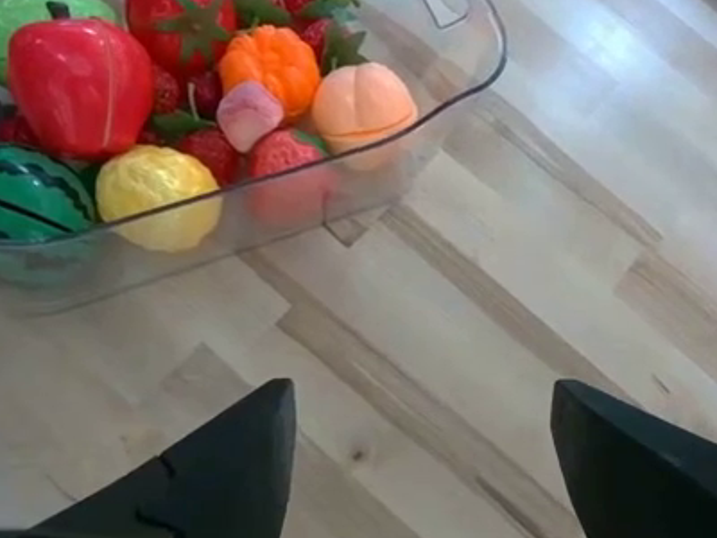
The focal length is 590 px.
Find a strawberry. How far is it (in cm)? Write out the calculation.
Pixel: (205, 144)
Opposite edges: (191, 134), (236, 170)
Size in pixels = √((236 − 191)² + (170 − 134)²) = 58 px
Physical size ≈ 2.7 cm
Depth = focal length × physical size ÷ size in pixels = 590 × 2.7 ÷ 58 = 27.5 cm
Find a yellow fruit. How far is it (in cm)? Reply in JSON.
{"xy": [155, 178], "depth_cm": 25.3}
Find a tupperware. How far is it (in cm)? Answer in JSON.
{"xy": [420, 47], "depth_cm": 36.7}
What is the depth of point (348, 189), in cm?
29.2
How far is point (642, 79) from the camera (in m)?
0.395
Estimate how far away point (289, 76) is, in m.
0.293
